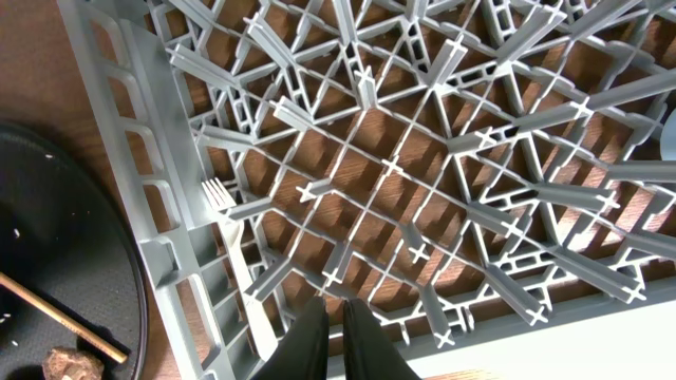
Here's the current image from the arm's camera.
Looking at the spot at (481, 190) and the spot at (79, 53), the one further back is the spot at (481, 190).
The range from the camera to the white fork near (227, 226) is 27.2 cm.
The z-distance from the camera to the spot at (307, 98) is 26.9 cm.
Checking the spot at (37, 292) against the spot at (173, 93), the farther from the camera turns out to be the spot at (37, 292).
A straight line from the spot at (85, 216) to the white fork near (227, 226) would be 15.0 cm long.
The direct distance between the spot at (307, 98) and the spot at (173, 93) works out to 10.9 cm.
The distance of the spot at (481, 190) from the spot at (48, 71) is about 40.2 cm.
